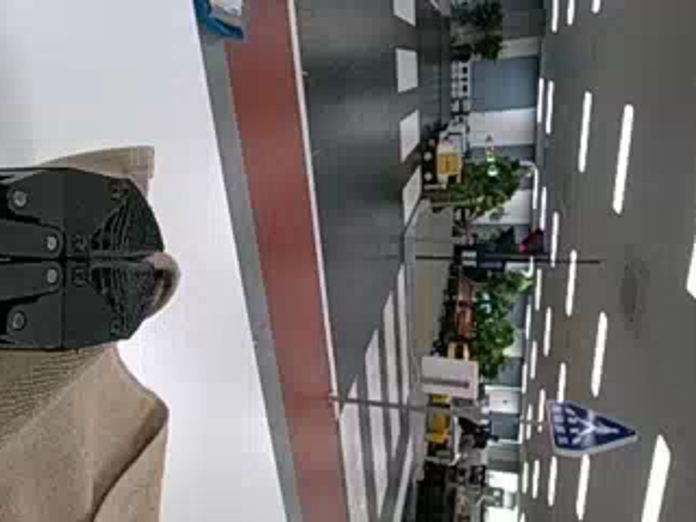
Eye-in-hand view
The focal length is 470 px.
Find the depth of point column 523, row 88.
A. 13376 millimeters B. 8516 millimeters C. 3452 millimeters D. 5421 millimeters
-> A
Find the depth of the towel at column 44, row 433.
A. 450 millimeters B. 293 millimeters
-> B
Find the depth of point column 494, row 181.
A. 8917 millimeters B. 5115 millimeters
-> A
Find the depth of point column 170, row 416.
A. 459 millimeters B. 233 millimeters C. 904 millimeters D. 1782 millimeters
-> A
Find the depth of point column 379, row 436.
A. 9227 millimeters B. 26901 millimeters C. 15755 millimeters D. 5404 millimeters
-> D
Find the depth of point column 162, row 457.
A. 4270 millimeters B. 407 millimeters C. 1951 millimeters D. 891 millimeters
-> B
